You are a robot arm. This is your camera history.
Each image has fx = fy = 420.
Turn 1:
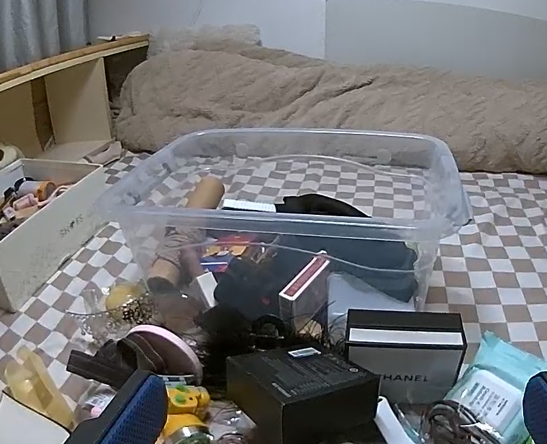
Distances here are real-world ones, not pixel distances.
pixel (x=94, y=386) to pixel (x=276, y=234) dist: 29.1 cm
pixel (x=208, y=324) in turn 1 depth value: 46.8 cm
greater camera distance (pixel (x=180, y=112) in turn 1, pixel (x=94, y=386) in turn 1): pixel (x=180, y=112) in turn 1
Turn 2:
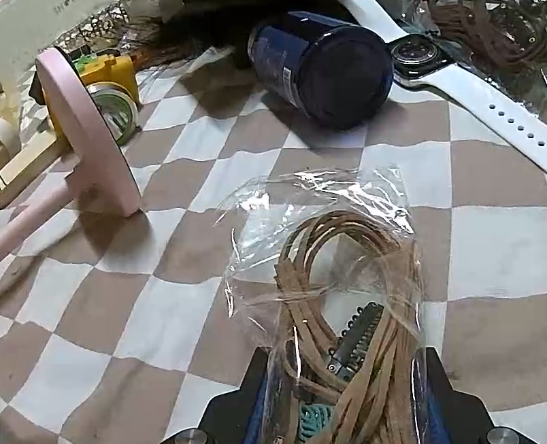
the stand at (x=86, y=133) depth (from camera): 16.8 cm
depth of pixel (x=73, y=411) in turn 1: 40.0 cm
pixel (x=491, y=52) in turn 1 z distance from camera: 105.8 cm
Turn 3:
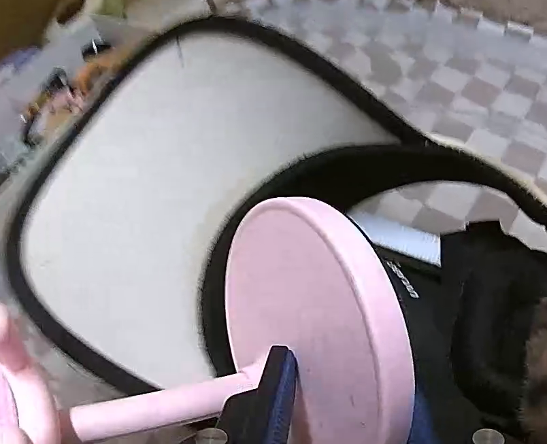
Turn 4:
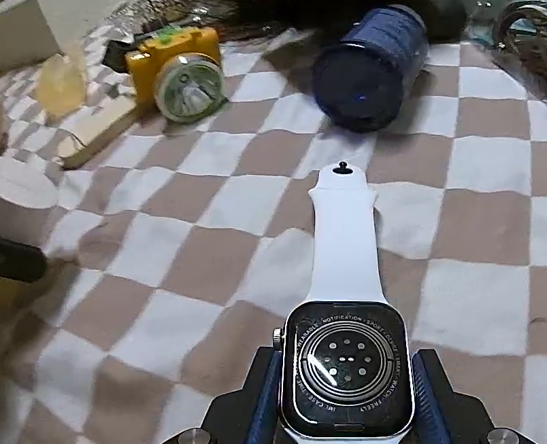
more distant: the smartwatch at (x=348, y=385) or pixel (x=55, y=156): pixel (x=55, y=156)
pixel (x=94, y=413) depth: 14.8 cm
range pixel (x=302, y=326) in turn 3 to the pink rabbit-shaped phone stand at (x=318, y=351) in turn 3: 0.9 cm
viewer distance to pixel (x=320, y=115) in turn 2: 20.4 cm
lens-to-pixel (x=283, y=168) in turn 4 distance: 21.3 cm
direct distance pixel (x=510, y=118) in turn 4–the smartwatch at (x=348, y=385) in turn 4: 16.8 cm
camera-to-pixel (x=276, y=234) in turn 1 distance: 38.5 cm
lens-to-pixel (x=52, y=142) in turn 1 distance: 117.9 cm
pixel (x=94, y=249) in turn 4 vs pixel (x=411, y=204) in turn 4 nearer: pixel (x=411, y=204) in turn 4
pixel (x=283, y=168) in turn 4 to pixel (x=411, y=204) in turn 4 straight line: 6.9 cm
